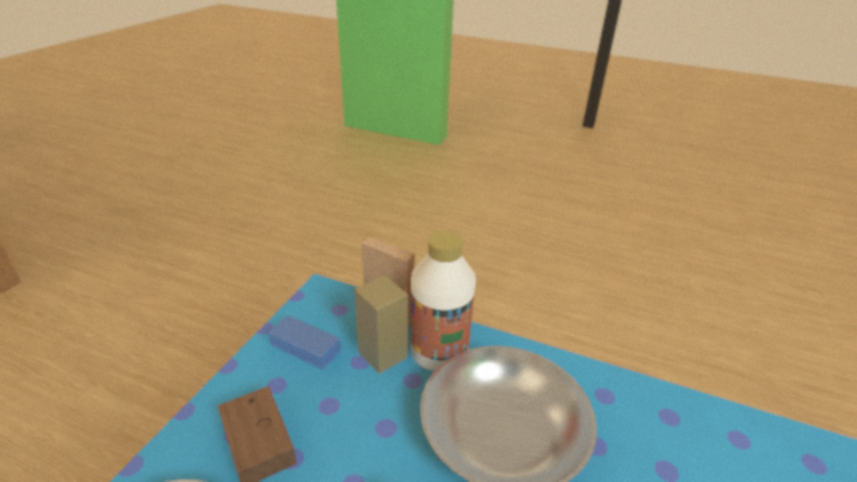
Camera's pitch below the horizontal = 35 degrees
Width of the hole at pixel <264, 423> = 1.2 centimeters
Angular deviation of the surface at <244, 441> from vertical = 90 degrees
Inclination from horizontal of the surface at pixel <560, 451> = 33 degrees
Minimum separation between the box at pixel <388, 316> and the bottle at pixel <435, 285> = 0.5 centimeters
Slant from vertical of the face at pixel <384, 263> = 0 degrees
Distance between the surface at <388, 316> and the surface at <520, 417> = 14.5 centimeters
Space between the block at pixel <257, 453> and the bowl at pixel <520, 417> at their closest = 10.1 centimeters
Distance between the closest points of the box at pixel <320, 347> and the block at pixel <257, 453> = 5.1 centimeters
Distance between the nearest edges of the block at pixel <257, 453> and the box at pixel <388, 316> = 9.3 centimeters
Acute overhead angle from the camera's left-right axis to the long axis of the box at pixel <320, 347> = 29 degrees
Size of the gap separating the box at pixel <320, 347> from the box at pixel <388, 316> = 1.8 centimeters
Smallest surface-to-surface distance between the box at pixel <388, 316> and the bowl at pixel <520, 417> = 4.8 centimeters
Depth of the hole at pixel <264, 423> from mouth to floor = 0.4 centimeters
